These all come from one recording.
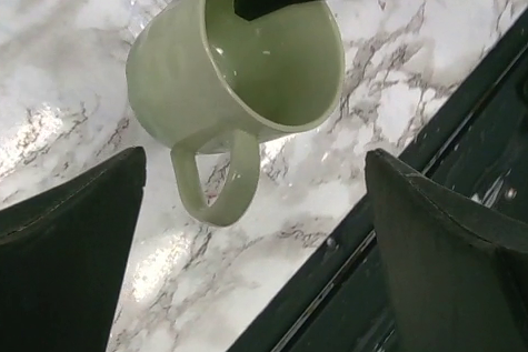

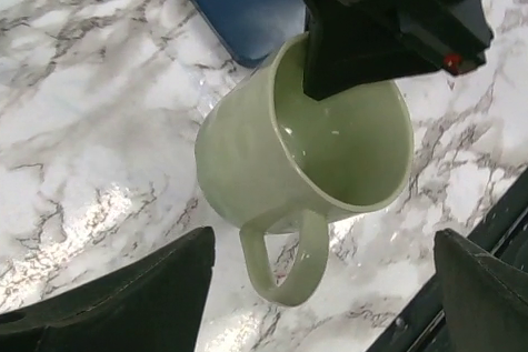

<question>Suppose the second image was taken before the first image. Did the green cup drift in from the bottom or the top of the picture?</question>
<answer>the bottom</answer>
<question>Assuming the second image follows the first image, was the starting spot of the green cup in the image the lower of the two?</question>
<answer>no</answer>
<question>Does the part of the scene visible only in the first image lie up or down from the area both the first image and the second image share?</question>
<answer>down</answer>
